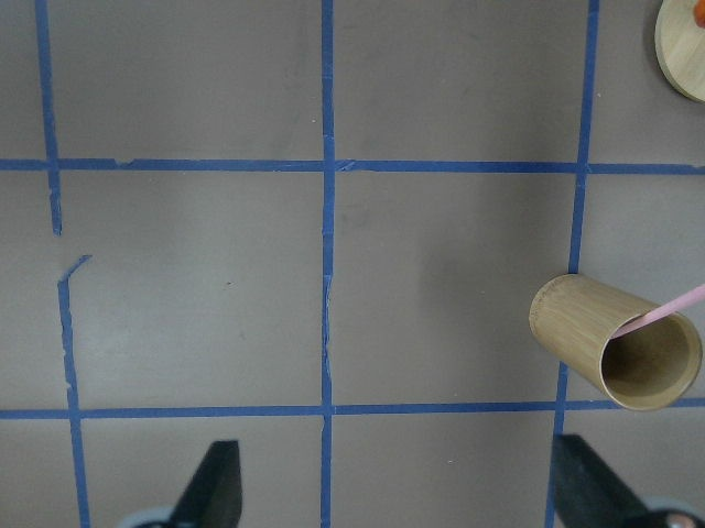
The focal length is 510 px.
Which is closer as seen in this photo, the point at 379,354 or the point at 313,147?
the point at 313,147

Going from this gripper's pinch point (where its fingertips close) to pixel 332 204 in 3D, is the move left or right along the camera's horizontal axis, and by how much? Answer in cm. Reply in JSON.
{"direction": "left", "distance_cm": 3.3}

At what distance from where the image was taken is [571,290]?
458mm

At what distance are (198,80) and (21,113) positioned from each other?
157mm

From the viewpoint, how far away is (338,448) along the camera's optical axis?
51.8 cm

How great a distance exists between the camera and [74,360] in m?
0.487

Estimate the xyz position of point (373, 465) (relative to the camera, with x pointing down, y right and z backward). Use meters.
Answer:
(0.206, 0.020, -0.523)

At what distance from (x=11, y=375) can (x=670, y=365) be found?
1.918 feet

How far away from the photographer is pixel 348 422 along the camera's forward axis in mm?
514

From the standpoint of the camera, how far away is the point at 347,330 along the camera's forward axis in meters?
0.497

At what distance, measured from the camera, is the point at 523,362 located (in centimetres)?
51.2

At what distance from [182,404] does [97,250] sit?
16.7 centimetres

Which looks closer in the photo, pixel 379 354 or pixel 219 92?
pixel 219 92

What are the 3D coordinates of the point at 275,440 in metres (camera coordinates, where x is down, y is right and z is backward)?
(0.177, -0.079, -0.513)

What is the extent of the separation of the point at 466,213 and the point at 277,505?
351 millimetres

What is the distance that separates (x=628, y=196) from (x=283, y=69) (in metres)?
0.342

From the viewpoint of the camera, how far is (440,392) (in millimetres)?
513

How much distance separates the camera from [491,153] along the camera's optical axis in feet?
1.553

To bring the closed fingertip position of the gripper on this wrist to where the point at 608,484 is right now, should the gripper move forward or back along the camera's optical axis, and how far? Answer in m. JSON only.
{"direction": "back", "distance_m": 0.044}

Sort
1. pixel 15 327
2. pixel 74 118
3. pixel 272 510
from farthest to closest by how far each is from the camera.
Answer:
1. pixel 272 510
2. pixel 15 327
3. pixel 74 118

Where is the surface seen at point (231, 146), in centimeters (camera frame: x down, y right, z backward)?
(-10.5, -11.0, -46.0)

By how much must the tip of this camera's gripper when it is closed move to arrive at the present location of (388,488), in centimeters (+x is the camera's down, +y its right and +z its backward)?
(17.5, 2.3, -36.9)

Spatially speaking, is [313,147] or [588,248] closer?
[313,147]

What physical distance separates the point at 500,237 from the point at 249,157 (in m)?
0.245

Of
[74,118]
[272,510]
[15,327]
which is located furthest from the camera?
[272,510]

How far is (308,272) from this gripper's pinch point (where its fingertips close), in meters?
0.332

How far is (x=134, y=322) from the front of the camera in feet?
1.588
